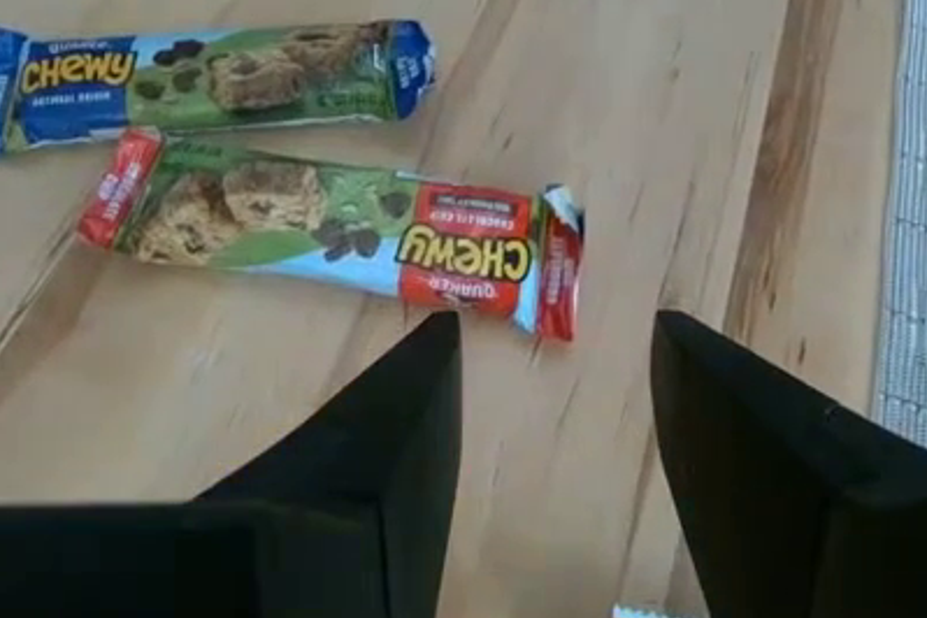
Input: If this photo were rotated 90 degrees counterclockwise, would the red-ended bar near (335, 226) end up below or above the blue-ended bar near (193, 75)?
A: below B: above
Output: B: above
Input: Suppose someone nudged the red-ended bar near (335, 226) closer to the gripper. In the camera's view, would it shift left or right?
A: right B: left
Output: A: right
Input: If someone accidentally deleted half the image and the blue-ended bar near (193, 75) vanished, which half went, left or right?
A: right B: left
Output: B: left
